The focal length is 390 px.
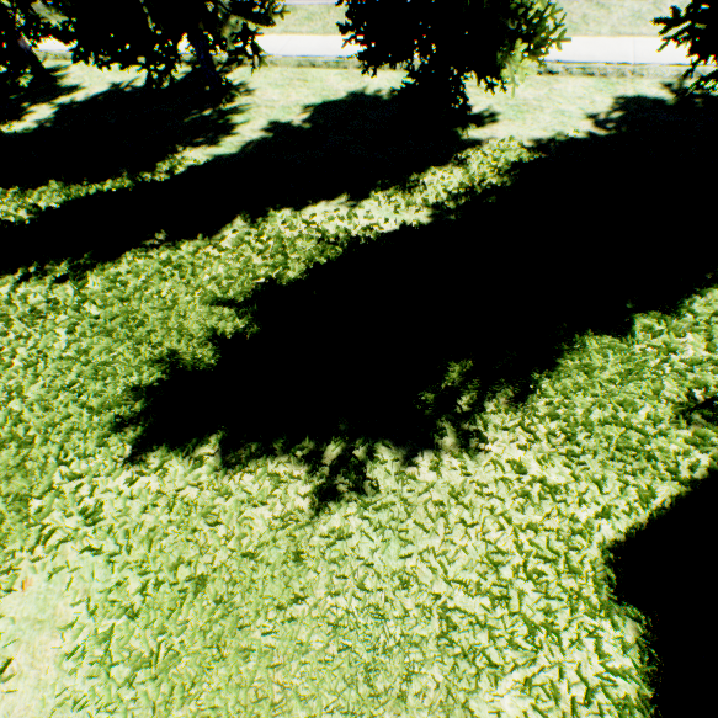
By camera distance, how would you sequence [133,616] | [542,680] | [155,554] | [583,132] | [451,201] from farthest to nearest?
1. [583,132]
2. [451,201]
3. [155,554]
4. [133,616]
5. [542,680]

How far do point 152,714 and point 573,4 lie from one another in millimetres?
14377

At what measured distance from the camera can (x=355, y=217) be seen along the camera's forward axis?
596 cm

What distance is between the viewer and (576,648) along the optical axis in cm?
254

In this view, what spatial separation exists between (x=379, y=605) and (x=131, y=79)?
1348cm

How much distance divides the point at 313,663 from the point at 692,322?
15.5 ft

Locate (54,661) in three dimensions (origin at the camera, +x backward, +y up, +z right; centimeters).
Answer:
(-278, -214, -215)

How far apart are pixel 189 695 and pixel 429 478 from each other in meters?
2.24

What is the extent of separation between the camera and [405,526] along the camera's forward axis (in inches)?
124

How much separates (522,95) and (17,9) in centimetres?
1126

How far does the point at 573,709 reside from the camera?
2.34 meters

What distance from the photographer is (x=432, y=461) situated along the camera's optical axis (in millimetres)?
3414

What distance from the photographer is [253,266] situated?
210 inches

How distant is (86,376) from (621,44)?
11461mm

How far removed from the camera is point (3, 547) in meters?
3.24

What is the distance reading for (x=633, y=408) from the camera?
353 cm

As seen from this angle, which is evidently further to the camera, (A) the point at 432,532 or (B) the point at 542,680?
(A) the point at 432,532

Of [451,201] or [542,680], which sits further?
[451,201]

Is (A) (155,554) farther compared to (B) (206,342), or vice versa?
(B) (206,342)

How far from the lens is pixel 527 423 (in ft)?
11.7

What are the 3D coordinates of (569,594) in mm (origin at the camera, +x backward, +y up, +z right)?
(-2701, -1642, 1470)

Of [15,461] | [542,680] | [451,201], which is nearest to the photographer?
[542,680]

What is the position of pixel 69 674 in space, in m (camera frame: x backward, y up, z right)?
(-2.71, -2.18, -2.00)
